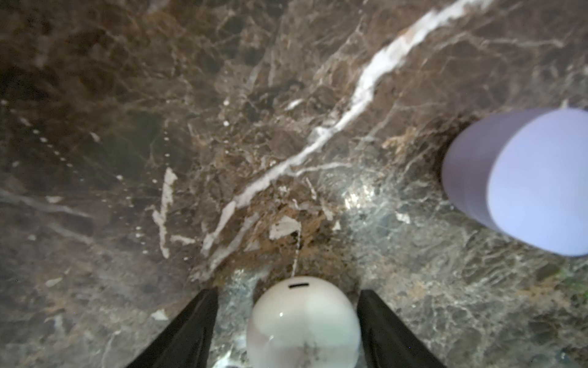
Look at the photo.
Tell me how far into the scene the point at (70, 304) sits, measured from the camera. Reply in plain English.
=> Looking through the camera, the point at (70, 304) is about 9 centimeters away.
What's the depth to the point at (135, 340)? Reply in plain English.
=> From the lens, the point at (135, 340) is about 10 centimeters away.
Say the depth of the point at (316, 257). Reply in plain English.
=> Along the camera's viewing axis, the point at (316, 257) is 9 centimeters out.
From where the camera sits, does the point at (488, 323) lie nearer than the point at (195, 136)? Answer yes or no.
=> No
How far off is the point at (92, 272) from whoever took this picture? Reply in plain English.
=> Measured from the camera, the point at (92, 272) is 9 centimeters away.
How far is the point at (488, 323) from the point at (135, 340)? Reply in plain English.
=> The point at (488, 323) and the point at (135, 340) are 18 centimeters apart.
Distance between the point at (498, 67) and the point at (70, 304) please
Reply in plain English.
=> As the crow flies, the point at (498, 67) to the point at (70, 304) is 20 centimeters.
